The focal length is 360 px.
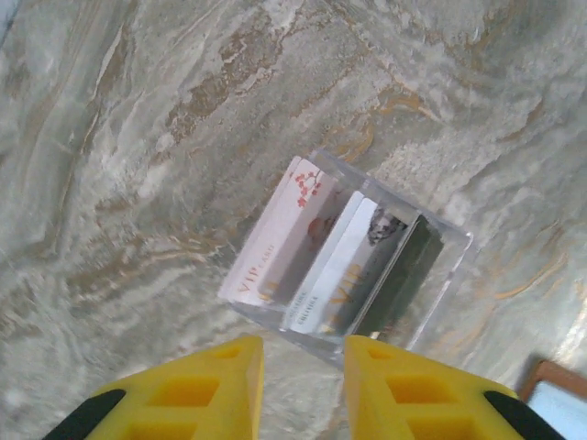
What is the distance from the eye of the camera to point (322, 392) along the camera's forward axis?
0.252 metres

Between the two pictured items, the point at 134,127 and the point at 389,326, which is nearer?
the point at 389,326

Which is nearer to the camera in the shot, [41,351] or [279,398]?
[279,398]

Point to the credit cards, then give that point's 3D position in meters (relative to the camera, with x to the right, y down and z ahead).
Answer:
(335, 261), at (0.021, 0.023, 0.202)

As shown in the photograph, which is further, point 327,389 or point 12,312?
point 12,312

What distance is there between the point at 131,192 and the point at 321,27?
196mm

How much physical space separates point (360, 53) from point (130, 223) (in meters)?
0.221

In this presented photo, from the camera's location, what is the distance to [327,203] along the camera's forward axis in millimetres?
208

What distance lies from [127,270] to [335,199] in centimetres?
18.4

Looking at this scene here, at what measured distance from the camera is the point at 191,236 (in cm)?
27.8

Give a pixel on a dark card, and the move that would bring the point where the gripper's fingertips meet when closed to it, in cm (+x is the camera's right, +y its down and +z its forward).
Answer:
(404, 275), offset (6.1, -0.3, 12.0)

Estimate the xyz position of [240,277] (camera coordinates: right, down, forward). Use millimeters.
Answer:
(-31, 31, 194)

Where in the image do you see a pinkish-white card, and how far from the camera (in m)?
(280, 229), 0.199 m

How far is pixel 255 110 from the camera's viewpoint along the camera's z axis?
0.901ft

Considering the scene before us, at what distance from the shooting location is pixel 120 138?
0.294 meters

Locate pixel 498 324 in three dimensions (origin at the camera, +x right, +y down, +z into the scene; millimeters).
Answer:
(132, 68, 234)

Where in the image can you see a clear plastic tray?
(449,266)

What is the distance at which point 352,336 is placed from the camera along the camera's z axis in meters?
0.088

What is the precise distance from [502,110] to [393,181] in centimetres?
8.6

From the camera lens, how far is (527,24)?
24.2 cm

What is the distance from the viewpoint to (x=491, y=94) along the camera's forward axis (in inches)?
9.59
